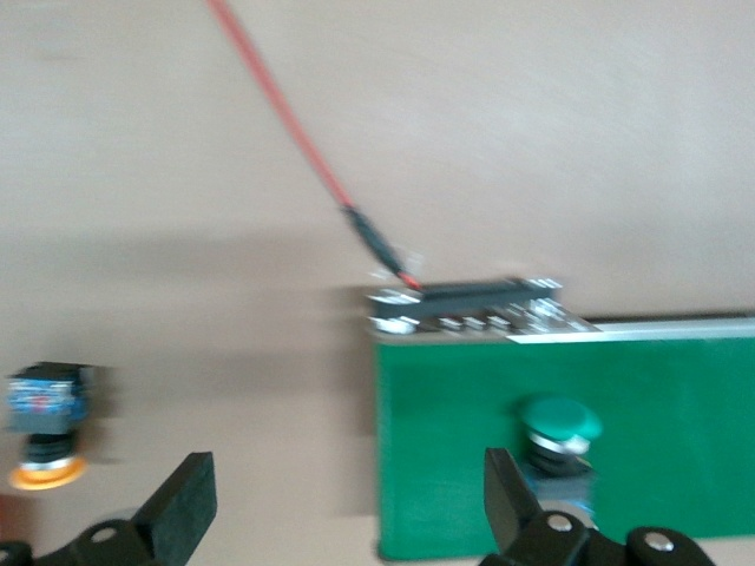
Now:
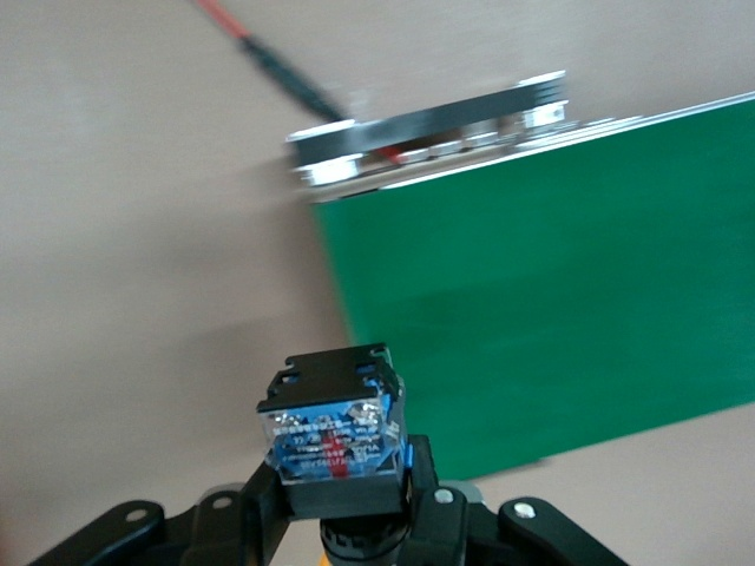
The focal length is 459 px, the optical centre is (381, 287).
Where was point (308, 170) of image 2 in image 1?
[378, 321]
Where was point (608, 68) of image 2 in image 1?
[595, 272]
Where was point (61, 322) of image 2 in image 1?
[152, 369]
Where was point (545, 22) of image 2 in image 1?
[556, 234]
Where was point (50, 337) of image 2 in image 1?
[139, 379]
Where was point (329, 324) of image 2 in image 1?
[353, 412]
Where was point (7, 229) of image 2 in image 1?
[137, 295]
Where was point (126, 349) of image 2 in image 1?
[194, 400]
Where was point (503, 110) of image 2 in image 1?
[516, 301]
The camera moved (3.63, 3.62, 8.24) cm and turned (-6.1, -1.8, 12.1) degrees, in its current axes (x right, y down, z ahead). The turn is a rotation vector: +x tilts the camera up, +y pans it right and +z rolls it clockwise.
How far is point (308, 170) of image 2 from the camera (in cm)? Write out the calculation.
Same point in image 1: (378, 321)
Lens distortion: small
Without the rotation = (378, 321) rotated by (6.1, 1.8, -12.1) degrees = (394, 271)
Shift in y = 271 - 170 = 101 px
Pixels from centre = 271 - 287 = -16 px
Depth = (focal length × move down - pixels from centre × move ahead) / shift = (459 × 3.62 - (-16) × 8.24) / 101 = (1661.58 - (-131.84)) / 101 = 1793.42 / 101 = 17.8 cm
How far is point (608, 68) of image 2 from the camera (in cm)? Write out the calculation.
Same point in image 1: (595, 272)
Lens distortion: small
Without the rotation = (595, 272) rotated by (6.1, 1.8, -12.1) degrees = (603, 175)
Shift in y = 175 - 68 = 107 px
Pixels from centre = 175 - 287 = -112 px
Depth = (focal length × move down - pixels from centre × move ahead) / shift = (459 × 3.62 - (-112) × 8.24) / 107 = (1661.58 - (-922.88)) / 107 = 2584.46 / 107 = 24.2 cm
